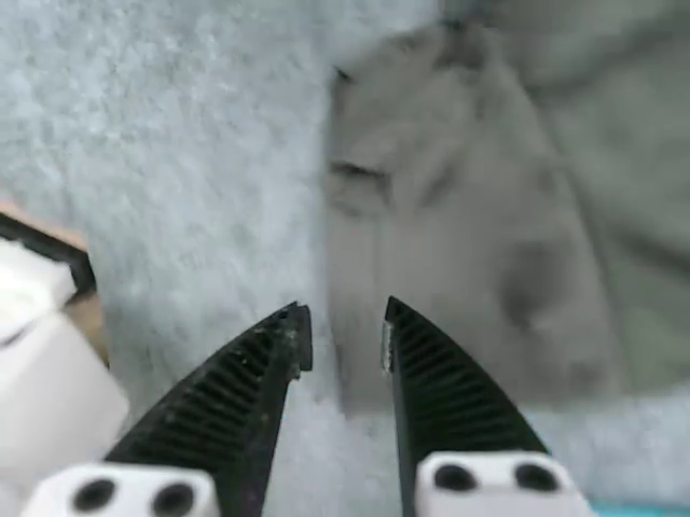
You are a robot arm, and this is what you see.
Q1. depth from camera for the spot at pixel <664, 276>
(Unit: centimetres) Roughly is fine.
A1. roughly 17 centimeters

Q2. Compute the norm of the vector from the spot at pixel <337, 304> to the spot at pixel <79, 207>. (Unit: centimetres) Roughly is fine.
A2. roughly 9 centimeters

Q3. closer to camera: the spot at pixel <337, 304> or the spot at pixel <50, 25>?
A3. the spot at pixel <50, 25>

Q4. Quick sanity check: the spot at pixel <79, 207> more than 20 centimeters out from the camera?
A4. no

Q5. Given the spot at pixel <198, 24> and the spot at pixel <532, 235>, return the one closer to the camera.
A5. the spot at pixel <198, 24>

